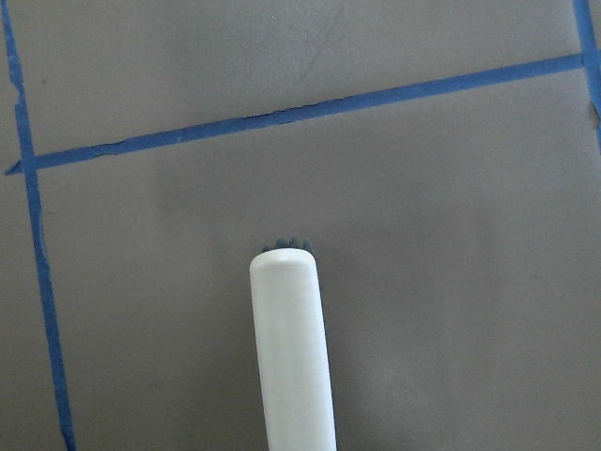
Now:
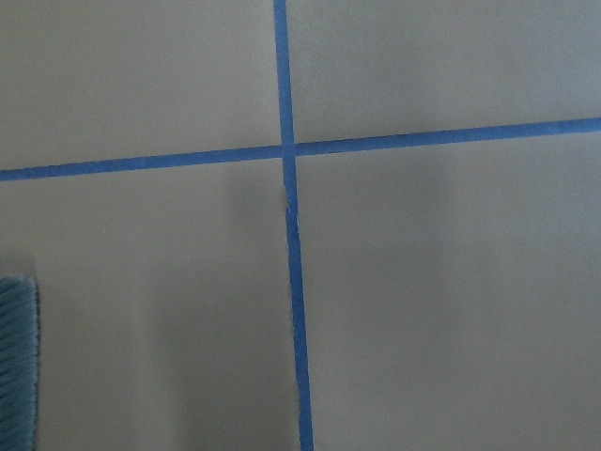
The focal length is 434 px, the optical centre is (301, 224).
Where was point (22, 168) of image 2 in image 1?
[269, 113]
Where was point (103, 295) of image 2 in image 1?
[389, 248]
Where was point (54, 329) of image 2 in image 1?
[336, 293]
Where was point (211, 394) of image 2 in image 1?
[532, 344]
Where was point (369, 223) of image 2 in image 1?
out of view
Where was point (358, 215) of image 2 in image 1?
out of view
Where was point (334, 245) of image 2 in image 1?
out of view
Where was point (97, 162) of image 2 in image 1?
[360, 96]
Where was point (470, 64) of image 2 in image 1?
out of view
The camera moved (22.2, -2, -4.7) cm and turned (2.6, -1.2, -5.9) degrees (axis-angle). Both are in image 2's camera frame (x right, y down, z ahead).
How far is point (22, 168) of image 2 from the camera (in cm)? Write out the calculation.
Same point in image 1: (269, 113)
Lens distortion: small
Without the rotation = (269, 113) rotated by (-2.6, 1.2, 5.9) degrees = (289, 132)
Shift in x = 289 − 22 = 267 px
Pixels from centre = 289 − 301 = -12 px
Depth = (focal length × move right − pixels from centre × move ahead) / shift = (434 × 22.2 − (-12) × (-4.7)) / 267 = (9634.8 − 56.4) / 267 = 9578.4 / 267 = 35.9 cm
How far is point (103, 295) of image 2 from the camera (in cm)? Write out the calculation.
Same point in image 1: (389, 248)
Lens distortion: small
Without the rotation = (389, 248) rotated by (-2.6, 1.2, 5.9) degrees = (395, 277)
Shift in x = 395 − 103 = 292 px
Pixels from centre = 395 − 301 = 94 px
Depth = (focal length × move right − pixels from centre × move ahead) / shift = (434 × 22.2 − 94 × (-4.7)) / 292 = (9634.8 − (-441.8)) / 292 = 10076.6 / 292 = 34.5 cm
